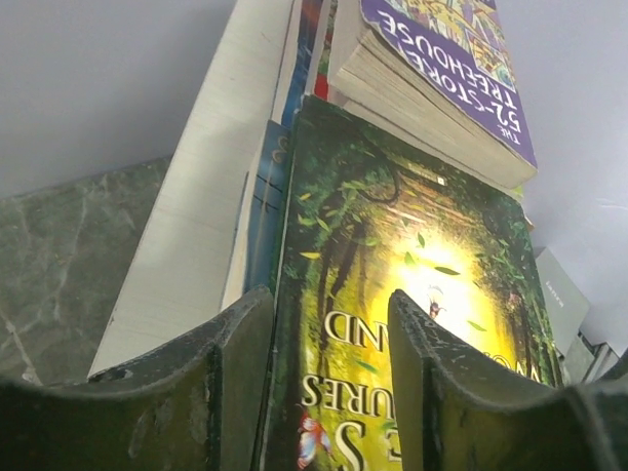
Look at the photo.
Operator: Tell me the distance from the camera to the spot at (621, 181).
Robot: Depth: 77.4 cm.
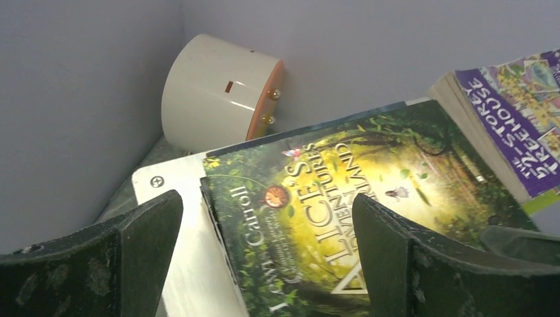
Operator: Tell me the distance from the camera to the spot at (110, 119).
Robot: Depth: 52.7 cm.
